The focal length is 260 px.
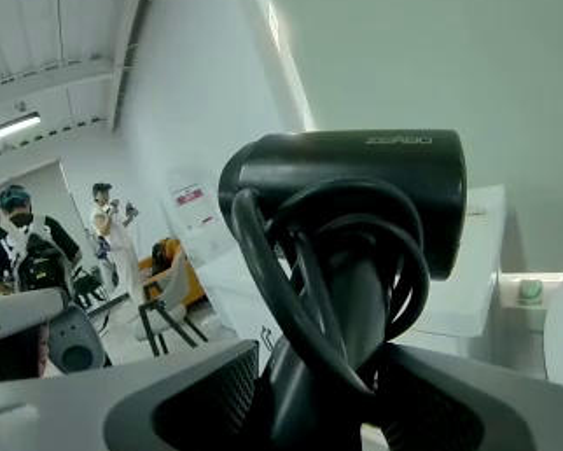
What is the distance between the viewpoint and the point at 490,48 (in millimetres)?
526

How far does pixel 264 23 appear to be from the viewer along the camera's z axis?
1.055 metres

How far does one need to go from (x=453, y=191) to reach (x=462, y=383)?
89mm

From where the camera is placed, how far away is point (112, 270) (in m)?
2.610

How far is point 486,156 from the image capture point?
662 millimetres

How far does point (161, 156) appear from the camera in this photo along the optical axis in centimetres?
248.7

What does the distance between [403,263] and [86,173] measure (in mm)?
4825

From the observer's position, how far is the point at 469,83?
617 mm

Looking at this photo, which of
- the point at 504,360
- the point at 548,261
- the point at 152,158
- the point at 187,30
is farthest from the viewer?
the point at 152,158

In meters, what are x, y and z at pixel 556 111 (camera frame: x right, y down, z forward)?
(0.746, -0.319, 0.456)

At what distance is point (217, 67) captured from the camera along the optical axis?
4.225 ft

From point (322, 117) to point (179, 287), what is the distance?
1.348 m

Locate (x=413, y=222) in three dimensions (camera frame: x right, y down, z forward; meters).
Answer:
(0.061, -0.001, 0.113)

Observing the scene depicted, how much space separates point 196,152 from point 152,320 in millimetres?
1145

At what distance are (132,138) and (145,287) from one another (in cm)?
235.6

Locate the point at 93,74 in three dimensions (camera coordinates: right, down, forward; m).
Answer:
(-2.093, -1.597, 2.383)

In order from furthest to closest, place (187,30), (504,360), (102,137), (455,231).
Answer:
(102,137) → (187,30) → (504,360) → (455,231)

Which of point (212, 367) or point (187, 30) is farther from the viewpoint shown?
point (187, 30)

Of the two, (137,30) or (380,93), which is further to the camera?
(137,30)

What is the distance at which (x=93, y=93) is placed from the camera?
2.972m

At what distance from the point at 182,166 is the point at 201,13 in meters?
1.016

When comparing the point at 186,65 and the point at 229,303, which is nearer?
the point at 229,303

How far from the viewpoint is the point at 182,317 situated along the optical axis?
1.684 meters
